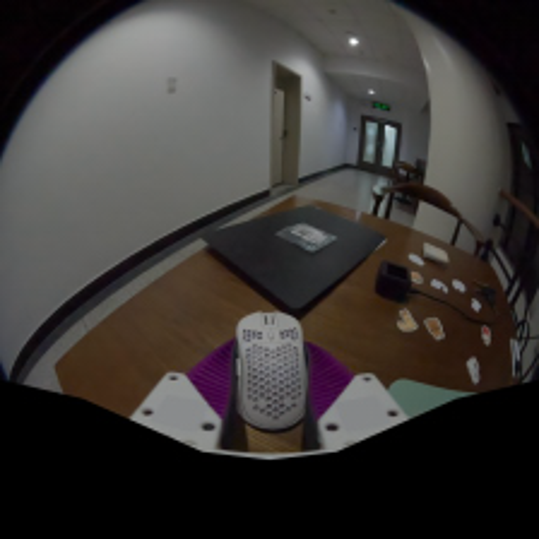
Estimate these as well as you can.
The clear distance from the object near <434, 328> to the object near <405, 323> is 1.6 centimeters.
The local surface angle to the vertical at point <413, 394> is 90°.
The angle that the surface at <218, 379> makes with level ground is 32°.
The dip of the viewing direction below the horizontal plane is 36°.
